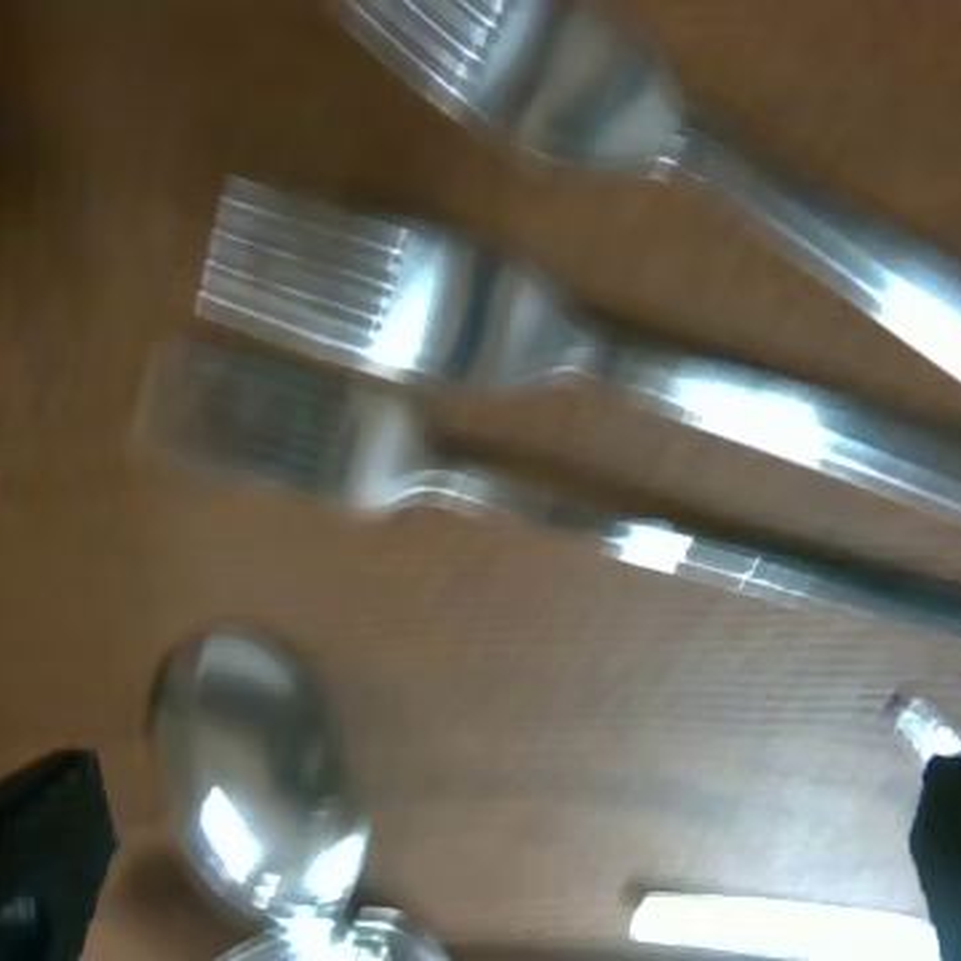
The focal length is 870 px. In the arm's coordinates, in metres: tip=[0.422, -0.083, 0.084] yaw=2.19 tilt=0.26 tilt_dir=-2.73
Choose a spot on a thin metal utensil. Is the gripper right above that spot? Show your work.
Thin metal utensil: pixel (252, 415)
Going straight down, the gripper lands at: (480, 566)
Offset right in the picture ≈ -0.046 m
Offset up in the picture ≈ 0.032 m
Picture right, in the arm's axes = (cos(yaw), sin(yaw)) = (cos(2.19), sin(2.19)) = (-0.580, 0.814)
Picture up, in the arm's axes = (-sin(yaw), cos(yaw)) = (-0.814, -0.580)
Move = offset right × picture right + offset up × picture up = -0.046 × (-0.580, 0.814) + 0.032 × (-0.814, -0.580) = (0.001, -0.056) m
Goal = tip + move = (0.422, -0.083) + (0.001, -0.056) = (0.423, -0.139) m
Distance to move = √(0.001² + (-0.056)²) = 0.056 m
Lined up (within 0.02 m)? 0.056 ≥ 0.02, so no
